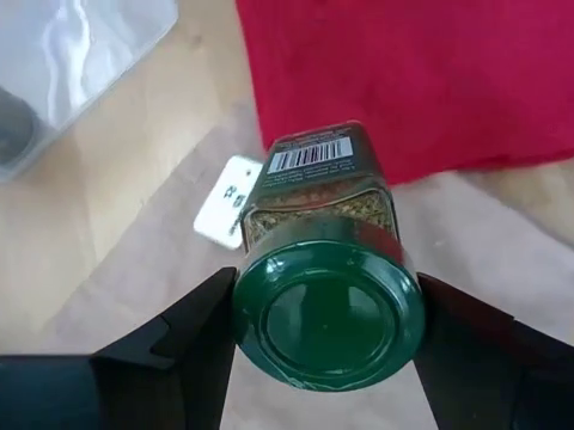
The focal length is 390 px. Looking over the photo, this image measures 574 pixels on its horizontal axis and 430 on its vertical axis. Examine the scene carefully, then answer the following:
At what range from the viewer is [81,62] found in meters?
0.252

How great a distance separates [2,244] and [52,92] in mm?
102

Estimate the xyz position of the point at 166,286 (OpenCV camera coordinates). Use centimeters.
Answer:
(-6.8, 4.0, 21.4)

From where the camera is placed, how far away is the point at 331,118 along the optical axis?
0.755ft

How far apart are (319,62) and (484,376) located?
0.214 meters

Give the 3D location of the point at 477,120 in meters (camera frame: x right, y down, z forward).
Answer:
(0.112, -0.056, 0.232)

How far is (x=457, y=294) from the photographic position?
8.7cm

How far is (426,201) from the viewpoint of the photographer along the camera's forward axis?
0.222m

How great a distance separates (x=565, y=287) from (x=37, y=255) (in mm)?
297

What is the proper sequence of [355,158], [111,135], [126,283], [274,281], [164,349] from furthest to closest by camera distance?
[111,135] → [126,283] → [355,158] → [274,281] → [164,349]

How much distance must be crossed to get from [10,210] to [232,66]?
0.165m

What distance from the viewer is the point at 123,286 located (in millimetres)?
214

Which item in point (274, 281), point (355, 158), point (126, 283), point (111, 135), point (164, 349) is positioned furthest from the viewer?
point (111, 135)

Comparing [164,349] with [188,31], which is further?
[188,31]

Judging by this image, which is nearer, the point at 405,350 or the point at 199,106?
the point at 405,350

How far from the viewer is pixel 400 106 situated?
23.4cm

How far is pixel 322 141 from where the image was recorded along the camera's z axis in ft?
0.471

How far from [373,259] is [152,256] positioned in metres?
0.168

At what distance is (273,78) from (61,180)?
0.476 feet

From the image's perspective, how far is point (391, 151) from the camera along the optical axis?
0.224 meters

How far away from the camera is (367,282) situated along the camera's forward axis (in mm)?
82

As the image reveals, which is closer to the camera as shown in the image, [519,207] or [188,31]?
[519,207]

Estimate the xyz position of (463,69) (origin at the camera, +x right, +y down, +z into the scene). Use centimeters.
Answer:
(10.9, -9.0, 24.3)
